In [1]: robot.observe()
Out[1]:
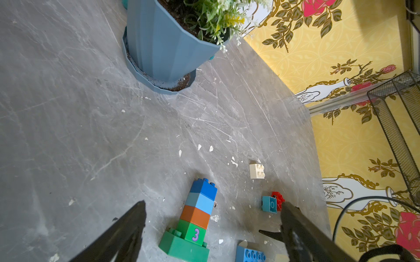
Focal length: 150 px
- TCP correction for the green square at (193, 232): Left by 25 mm, down by 125 mm
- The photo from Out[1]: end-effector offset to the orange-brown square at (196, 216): Left by 21 mm, down by 115 mm, forward by 71 mm
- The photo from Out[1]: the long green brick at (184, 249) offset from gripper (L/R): Left by 35 mm
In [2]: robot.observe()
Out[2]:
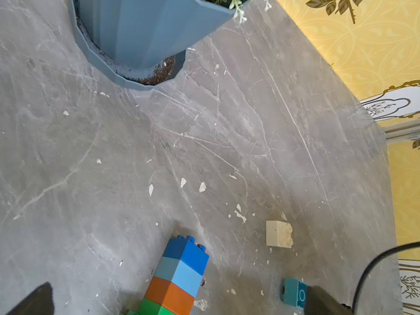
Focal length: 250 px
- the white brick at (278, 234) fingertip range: 293 mm
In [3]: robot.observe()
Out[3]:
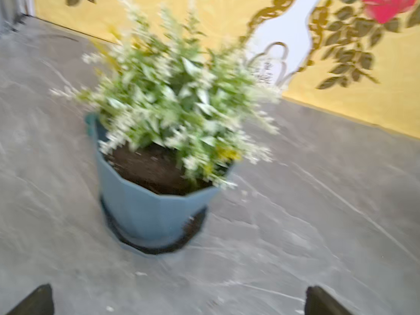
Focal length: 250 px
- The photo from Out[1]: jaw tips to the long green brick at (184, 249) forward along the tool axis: 39 mm
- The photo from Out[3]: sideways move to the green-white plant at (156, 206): Left by 15 mm
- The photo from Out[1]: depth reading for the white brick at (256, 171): 350 mm
